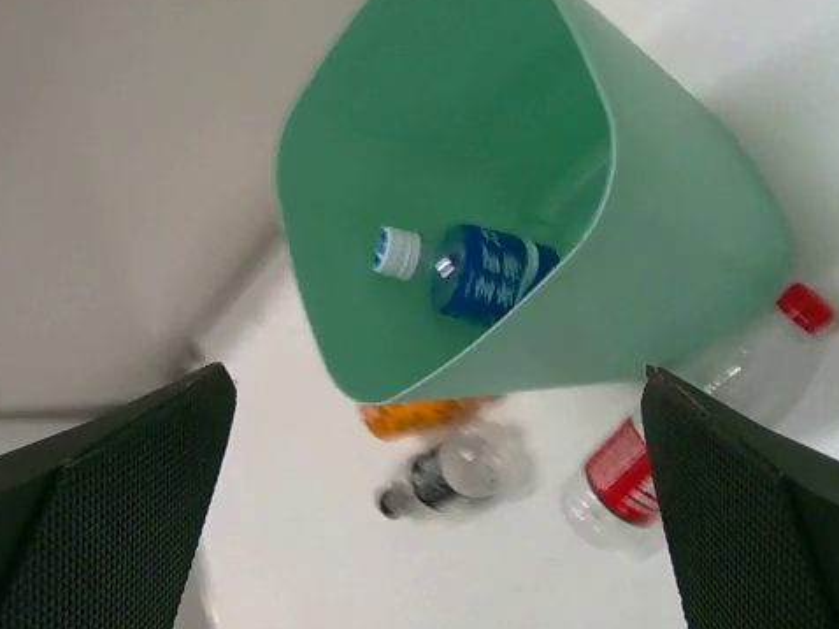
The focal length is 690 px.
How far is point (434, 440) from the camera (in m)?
0.66
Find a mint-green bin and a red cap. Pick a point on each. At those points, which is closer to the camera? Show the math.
Mint-green bin: at (478, 95), depth ≈ 47.2 cm
Red cap: at (799, 304), depth ≈ 41.5 cm
Comparison: 41.5 < 47.2
Answer: red cap
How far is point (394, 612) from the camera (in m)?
0.68
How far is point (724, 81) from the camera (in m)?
0.50
